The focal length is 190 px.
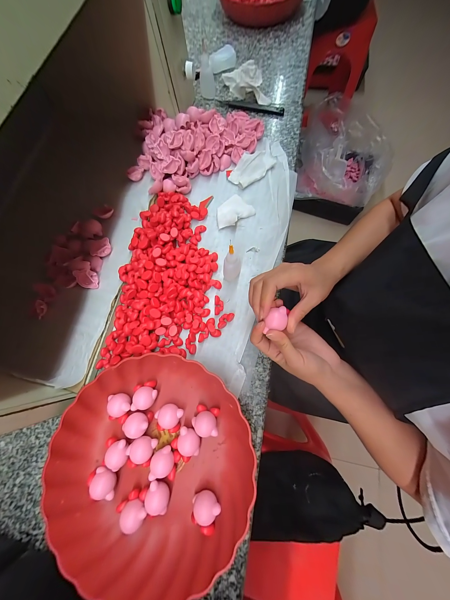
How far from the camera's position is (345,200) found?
3.647 ft

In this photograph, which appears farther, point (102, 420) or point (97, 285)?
point (97, 285)

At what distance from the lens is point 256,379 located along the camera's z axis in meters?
0.286

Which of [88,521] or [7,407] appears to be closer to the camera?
[7,407]

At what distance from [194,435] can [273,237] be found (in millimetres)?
326

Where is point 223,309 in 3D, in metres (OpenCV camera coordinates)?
(-0.002, 0.016, 0.313)

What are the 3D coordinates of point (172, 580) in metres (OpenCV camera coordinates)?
(-0.056, 0.298, 0.205)

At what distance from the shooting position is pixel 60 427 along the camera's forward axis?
238 mm

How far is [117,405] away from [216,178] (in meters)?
0.429

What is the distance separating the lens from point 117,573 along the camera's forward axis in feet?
0.698

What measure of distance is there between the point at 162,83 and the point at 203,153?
15.9 centimetres

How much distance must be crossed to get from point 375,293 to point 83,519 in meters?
0.436

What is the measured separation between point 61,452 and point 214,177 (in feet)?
1.627

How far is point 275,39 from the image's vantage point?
0.517 meters

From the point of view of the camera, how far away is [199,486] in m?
0.253

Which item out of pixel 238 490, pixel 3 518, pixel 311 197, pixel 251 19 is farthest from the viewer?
pixel 311 197

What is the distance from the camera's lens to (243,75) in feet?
1.496

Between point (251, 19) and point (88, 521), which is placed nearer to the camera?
point (88, 521)

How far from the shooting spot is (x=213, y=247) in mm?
348

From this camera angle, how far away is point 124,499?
0.811 feet

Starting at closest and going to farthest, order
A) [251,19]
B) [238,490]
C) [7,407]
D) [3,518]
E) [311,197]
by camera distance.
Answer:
[7,407]
[238,490]
[3,518]
[251,19]
[311,197]

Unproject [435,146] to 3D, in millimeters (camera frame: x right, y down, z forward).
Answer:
(1136, -827, 1042)

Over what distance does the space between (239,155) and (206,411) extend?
0.462 metres
